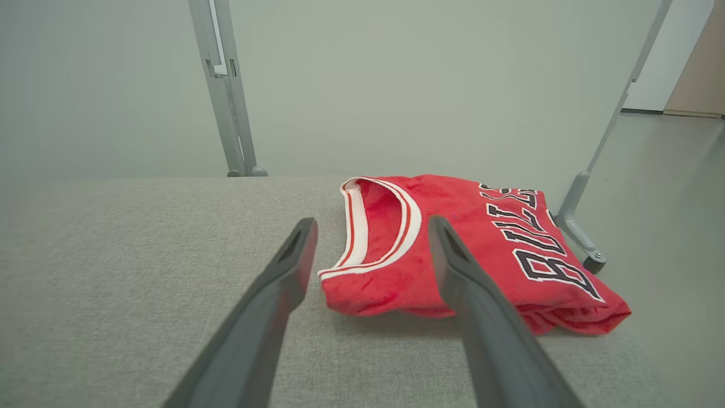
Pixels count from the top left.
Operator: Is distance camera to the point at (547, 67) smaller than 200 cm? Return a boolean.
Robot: True
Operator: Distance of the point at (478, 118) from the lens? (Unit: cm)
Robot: 70.3 cm.
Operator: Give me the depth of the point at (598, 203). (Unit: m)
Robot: 1.300 m.
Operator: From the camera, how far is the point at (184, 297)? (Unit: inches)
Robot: 9.0 in.
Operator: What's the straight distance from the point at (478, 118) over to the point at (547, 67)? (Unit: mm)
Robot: 186 mm.
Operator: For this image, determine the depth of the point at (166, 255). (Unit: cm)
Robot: 26.8 cm.
